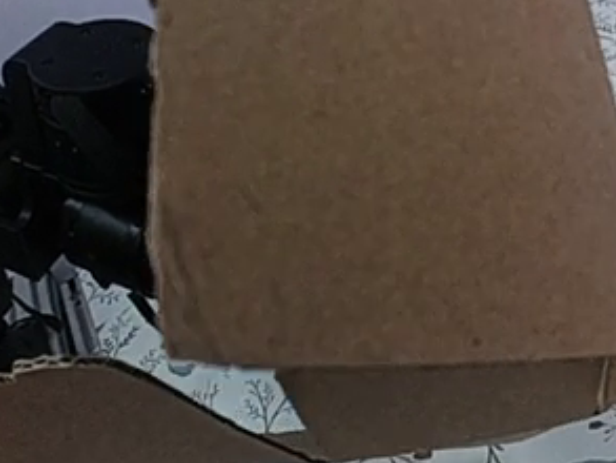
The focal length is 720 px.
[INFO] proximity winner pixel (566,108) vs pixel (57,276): pixel (566,108)
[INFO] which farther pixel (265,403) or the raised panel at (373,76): pixel (265,403)
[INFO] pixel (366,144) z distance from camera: 0.060 m
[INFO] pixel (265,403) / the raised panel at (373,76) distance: 0.425 m
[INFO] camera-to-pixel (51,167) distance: 0.305 m
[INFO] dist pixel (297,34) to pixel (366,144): 0.011 m
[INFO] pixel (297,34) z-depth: 0.060 m
